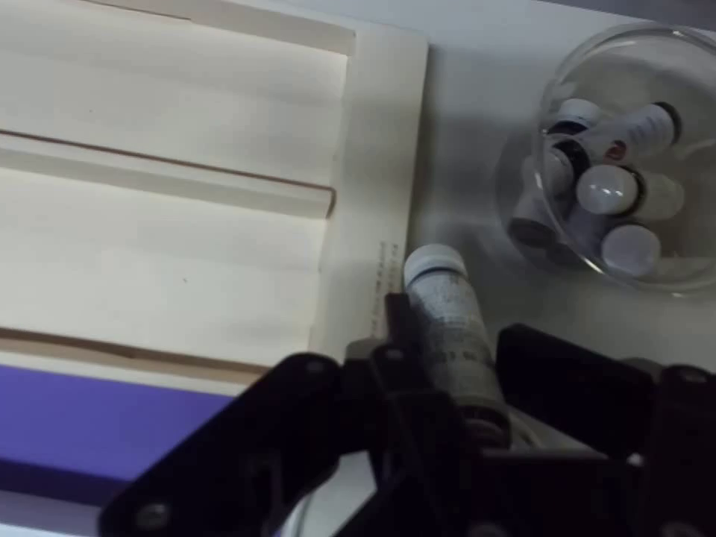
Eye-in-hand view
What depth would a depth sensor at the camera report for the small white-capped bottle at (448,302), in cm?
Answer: 16.7 cm
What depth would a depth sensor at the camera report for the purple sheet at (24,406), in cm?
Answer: 25.2 cm
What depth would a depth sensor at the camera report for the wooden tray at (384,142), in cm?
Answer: 26.2 cm
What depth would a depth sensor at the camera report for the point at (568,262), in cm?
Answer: 29.5 cm
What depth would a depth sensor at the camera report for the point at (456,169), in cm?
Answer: 29.8 cm
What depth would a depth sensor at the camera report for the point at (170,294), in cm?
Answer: 26.5 cm
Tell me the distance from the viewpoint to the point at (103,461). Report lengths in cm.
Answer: 25.5 cm
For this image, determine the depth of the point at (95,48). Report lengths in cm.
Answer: 26.9 cm
